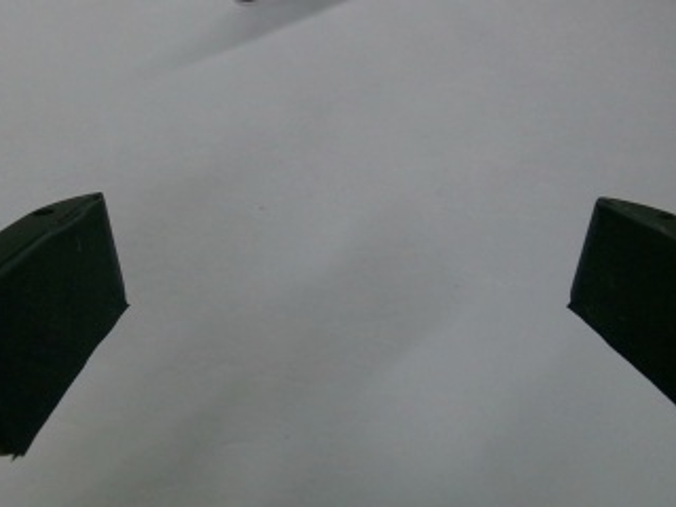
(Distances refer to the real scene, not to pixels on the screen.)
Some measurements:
The distance separating the spot at 398,461 and the spot at 453,91 is roughly 182 mm.
The camera is separated from the spot at 317,231 by 190 mm.
The range from the camera to the spot at 453,91 is 242 mm.
The spot at 641,398 appears at a camera distance of 176 mm.
In camera coordinates, the spot at 398,461 has a depth of 153 mm.
The range from the camera to the spot at 575,89 is 256 mm.
